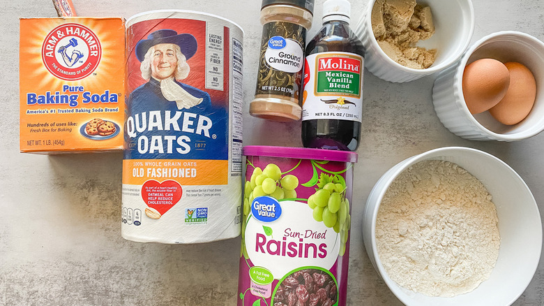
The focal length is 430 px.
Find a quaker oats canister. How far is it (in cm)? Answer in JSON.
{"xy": [182, 128], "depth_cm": 33.7}
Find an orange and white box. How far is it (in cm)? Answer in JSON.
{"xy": [71, 84], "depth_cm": 37.3}
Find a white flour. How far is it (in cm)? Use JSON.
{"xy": [437, 230], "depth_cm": 39.2}
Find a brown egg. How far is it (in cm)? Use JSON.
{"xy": [516, 96], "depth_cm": 40.5}
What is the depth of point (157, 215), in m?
0.335
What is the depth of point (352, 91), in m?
0.371
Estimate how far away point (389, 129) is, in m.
0.427
